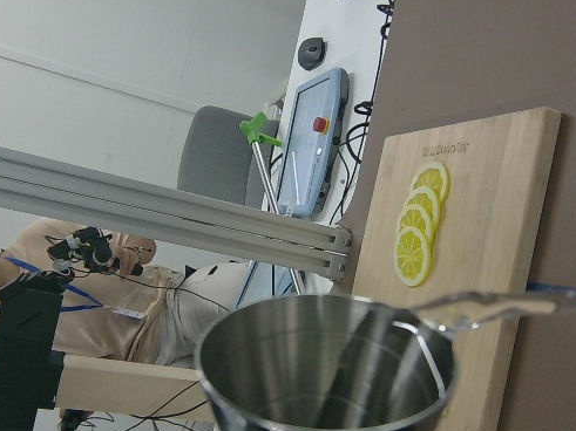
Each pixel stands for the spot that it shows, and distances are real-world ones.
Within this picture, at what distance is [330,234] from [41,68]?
6.990 feet

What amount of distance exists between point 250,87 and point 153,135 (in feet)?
1.810

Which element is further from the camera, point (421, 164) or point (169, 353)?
point (169, 353)

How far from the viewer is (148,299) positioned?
167.3 centimetres

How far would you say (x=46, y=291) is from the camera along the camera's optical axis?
1156 mm

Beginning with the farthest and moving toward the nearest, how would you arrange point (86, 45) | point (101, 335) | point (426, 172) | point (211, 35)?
point (211, 35), point (86, 45), point (101, 335), point (426, 172)

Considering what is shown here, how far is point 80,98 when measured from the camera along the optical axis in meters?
2.427

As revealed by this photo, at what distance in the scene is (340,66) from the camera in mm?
1139

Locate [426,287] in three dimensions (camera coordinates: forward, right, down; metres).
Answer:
(0.518, 0.130, 0.068)

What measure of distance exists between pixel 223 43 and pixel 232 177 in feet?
3.285

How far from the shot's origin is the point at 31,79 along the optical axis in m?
2.351

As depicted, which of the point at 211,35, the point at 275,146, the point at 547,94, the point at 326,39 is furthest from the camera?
the point at 211,35

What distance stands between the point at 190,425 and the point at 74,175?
42.83 inches

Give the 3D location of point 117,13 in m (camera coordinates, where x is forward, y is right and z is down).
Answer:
(2.493, -0.781, -0.929)

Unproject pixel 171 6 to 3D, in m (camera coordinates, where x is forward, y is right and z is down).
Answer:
(2.588, -0.552, -0.994)

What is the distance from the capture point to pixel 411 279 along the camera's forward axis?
1.755 feet

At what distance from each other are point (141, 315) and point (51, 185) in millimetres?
1162

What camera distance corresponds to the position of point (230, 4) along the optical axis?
8.857 ft

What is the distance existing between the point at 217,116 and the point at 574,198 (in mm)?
1692

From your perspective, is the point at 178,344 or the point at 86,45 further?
the point at 86,45

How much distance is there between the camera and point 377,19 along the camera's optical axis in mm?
1032

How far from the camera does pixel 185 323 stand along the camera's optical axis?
1.603 metres
